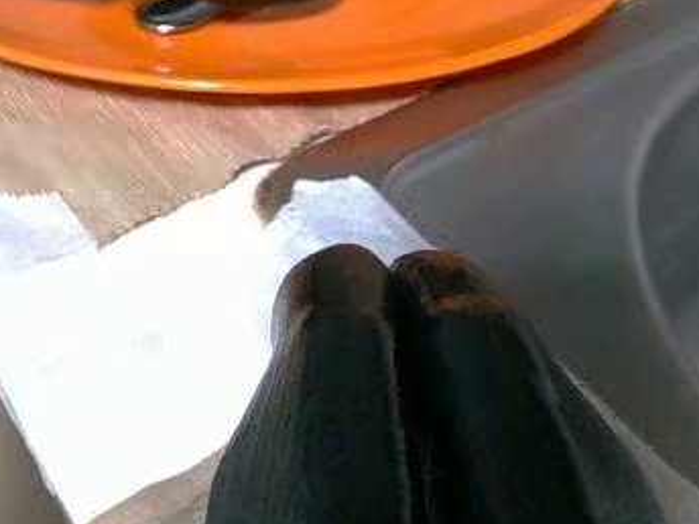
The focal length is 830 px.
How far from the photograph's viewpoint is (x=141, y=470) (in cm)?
14.0

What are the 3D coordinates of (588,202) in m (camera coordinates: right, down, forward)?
(0.056, -0.014, 0.191)

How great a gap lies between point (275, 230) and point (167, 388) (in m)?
0.04

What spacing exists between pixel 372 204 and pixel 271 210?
23mm

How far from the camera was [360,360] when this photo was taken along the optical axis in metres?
0.07

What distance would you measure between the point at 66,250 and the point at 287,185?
53mm

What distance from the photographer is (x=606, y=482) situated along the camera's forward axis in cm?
6.6

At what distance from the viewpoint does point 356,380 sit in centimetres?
6.9

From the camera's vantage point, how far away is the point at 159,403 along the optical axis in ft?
0.49

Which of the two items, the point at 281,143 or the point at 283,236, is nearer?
the point at 283,236

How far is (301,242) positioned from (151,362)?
3.9cm

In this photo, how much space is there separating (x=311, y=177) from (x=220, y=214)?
23 mm

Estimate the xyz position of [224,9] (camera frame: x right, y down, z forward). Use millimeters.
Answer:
(-38, -76, 238)

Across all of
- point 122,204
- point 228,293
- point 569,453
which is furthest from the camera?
point 122,204

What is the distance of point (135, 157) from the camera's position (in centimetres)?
20.3

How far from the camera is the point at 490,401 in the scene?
0.07 metres

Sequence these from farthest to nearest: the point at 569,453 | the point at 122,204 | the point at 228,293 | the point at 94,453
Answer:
the point at 122,204
the point at 228,293
the point at 94,453
the point at 569,453

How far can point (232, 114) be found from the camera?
214 mm

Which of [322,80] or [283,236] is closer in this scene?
[283,236]

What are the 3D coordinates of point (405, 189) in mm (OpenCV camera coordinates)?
(13, -16, 185)

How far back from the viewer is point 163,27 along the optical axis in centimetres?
23.3

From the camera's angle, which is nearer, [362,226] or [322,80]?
[362,226]

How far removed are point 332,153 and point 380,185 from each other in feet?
0.06
